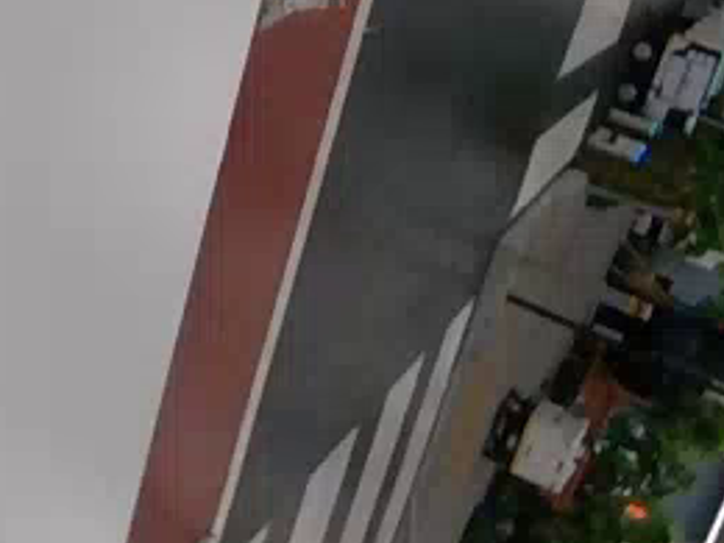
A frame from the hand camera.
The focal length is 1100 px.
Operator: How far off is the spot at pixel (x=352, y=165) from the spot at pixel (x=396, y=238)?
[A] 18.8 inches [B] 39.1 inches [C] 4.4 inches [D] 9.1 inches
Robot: [B] 39.1 inches
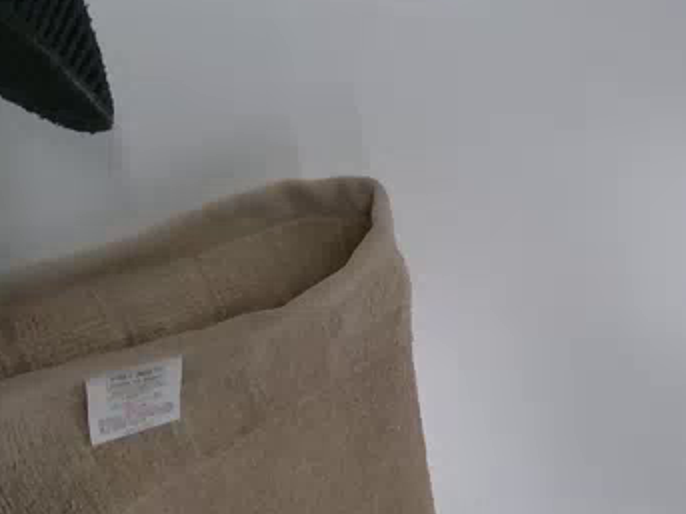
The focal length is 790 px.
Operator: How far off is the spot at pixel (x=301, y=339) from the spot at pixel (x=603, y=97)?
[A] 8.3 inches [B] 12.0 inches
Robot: [A] 8.3 inches
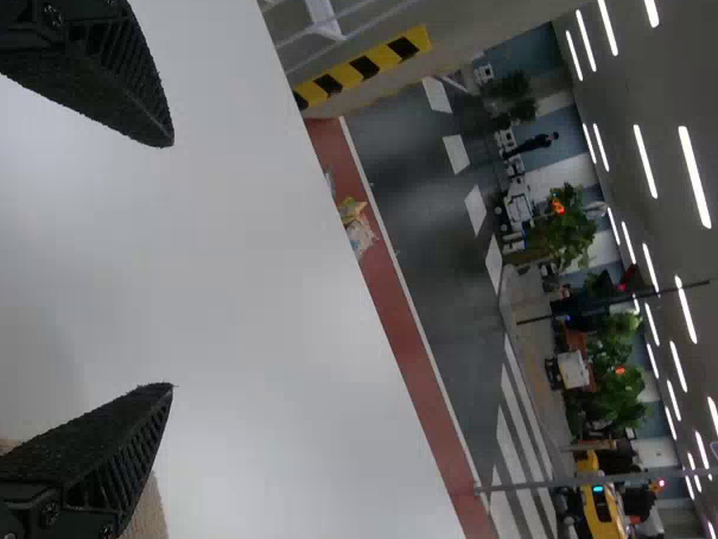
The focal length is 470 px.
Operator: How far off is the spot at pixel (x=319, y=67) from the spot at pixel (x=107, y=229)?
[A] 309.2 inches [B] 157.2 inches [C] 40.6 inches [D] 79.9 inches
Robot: [D] 79.9 inches
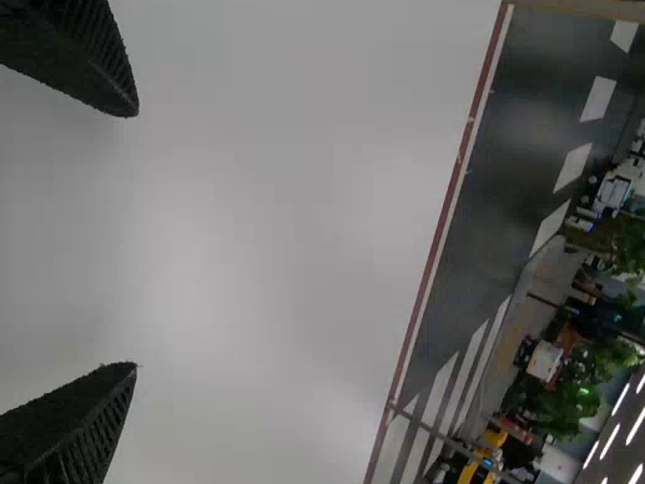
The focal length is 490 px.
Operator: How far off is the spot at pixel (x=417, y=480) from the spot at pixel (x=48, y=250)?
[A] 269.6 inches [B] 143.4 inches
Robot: [A] 269.6 inches
